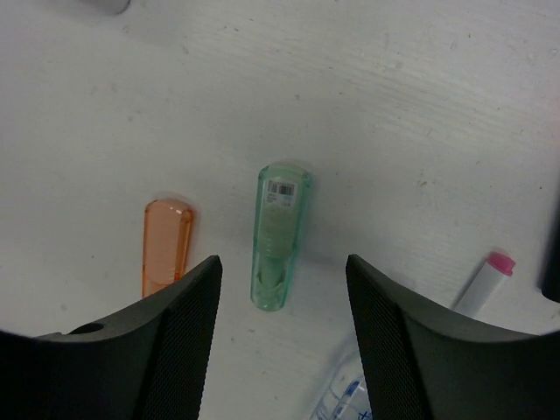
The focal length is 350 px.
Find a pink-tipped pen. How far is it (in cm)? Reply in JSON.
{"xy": [486, 283], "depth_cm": 17.7}
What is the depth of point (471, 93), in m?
0.160
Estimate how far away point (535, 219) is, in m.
0.171
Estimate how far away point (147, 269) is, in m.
0.204
